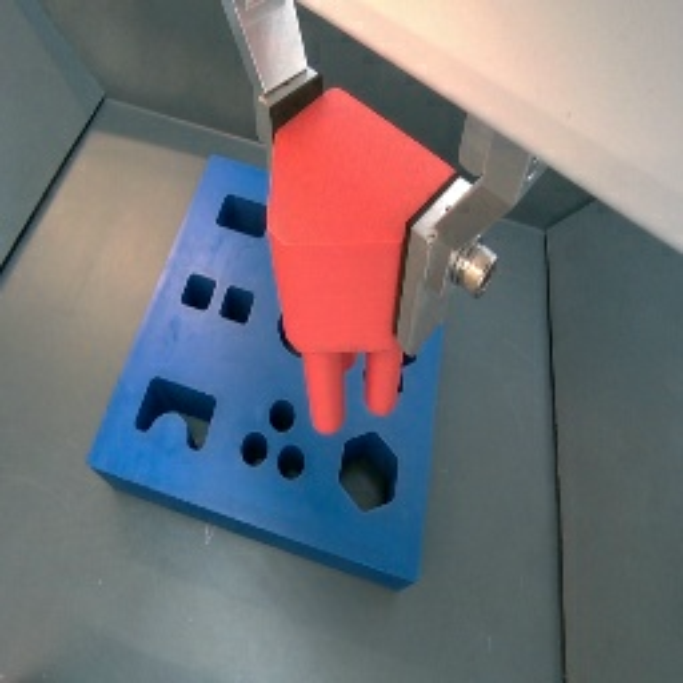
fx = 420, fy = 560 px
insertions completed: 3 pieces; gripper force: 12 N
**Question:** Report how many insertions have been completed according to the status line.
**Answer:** 3 pieces

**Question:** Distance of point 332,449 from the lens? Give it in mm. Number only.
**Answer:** 295

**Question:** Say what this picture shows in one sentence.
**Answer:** A gripper is holding a red pegged block above a blue board with differently shaped holes, inside a gray enclosure.

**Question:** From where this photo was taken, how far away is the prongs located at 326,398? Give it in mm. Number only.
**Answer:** 174

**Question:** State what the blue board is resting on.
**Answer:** The blue board is resting on a flat gray surface.

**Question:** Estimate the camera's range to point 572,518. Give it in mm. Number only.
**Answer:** 329

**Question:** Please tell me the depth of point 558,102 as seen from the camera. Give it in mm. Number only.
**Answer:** 65

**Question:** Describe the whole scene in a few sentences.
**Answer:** A metal gripper holds a red block with rounded pegs pointing down from its underside. Below it, a blue board with holes of various shapes, including round, square and hexagonal ones, lies on a gray surface. Gray panels rise around the surface like the walls of a bin.

